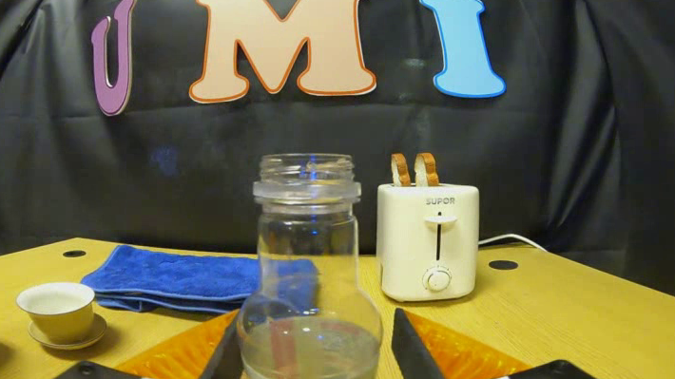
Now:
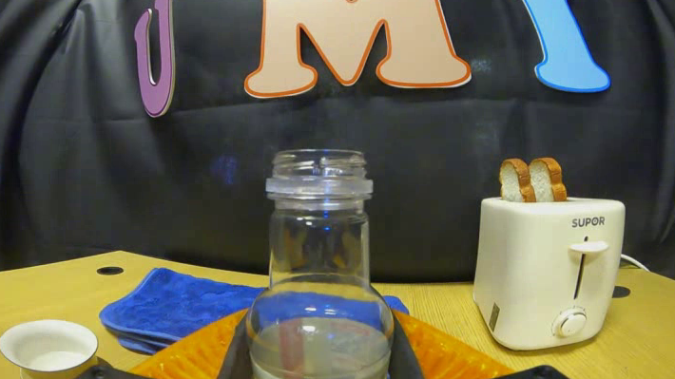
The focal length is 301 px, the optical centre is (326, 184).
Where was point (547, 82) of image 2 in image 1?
[443, 89]
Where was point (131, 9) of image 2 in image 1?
[89, 11]
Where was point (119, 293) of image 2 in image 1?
[90, 268]
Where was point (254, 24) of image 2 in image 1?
[199, 36]
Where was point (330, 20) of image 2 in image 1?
[262, 36]
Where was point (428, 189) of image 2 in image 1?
hidden
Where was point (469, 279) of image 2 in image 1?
[374, 252]
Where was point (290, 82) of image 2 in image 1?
[226, 89]
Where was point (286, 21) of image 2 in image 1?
[226, 36]
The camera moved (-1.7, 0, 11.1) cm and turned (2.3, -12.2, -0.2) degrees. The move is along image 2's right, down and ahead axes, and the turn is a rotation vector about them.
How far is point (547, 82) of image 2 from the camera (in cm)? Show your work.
Same point in image 1: (443, 89)
Lens distortion: too large to triangulate
Depth ~ 35.3 cm
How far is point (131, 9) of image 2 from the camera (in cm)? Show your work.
Same point in image 1: (89, 11)
Lens distortion: too large to triangulate
Depth ~ 54.8 cm
